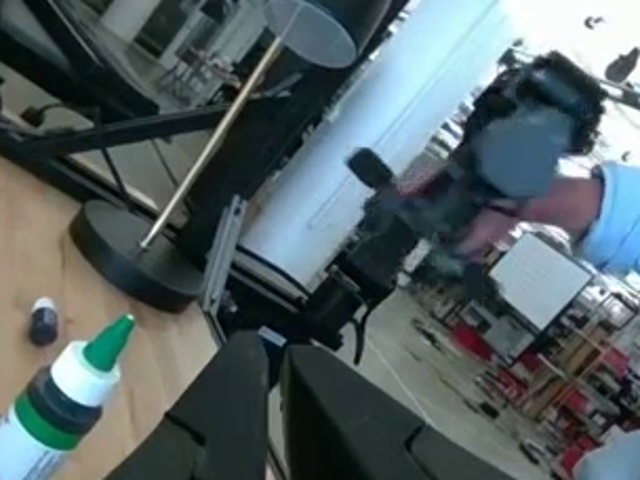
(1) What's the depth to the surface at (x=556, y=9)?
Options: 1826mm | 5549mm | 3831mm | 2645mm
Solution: 3831mm
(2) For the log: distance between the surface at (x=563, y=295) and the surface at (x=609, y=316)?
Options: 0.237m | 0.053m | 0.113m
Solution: 0.237m
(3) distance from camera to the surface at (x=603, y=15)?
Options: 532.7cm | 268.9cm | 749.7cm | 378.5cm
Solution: 378.5cm
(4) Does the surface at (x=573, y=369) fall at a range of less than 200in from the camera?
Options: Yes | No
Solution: Yes
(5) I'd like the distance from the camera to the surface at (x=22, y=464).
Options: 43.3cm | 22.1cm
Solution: 22.1cm
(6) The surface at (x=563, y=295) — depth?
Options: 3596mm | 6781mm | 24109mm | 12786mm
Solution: 3596mm
